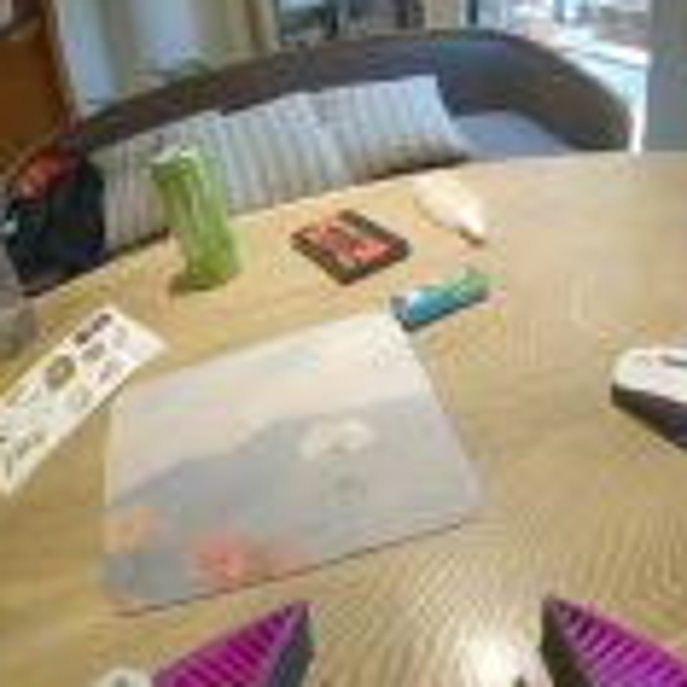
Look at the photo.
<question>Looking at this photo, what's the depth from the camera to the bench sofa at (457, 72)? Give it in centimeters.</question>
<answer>139.4 cm</answer>
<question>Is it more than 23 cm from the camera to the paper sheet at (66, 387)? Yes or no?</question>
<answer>Yes</answer>
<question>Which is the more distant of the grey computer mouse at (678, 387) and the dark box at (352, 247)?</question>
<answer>The dark box</answer>
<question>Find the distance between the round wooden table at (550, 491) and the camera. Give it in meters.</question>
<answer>0.286 m</answer>
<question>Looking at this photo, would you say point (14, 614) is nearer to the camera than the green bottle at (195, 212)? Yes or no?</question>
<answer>Yes</answer>
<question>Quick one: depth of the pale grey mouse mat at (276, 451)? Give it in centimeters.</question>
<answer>35.1 cm</answer>
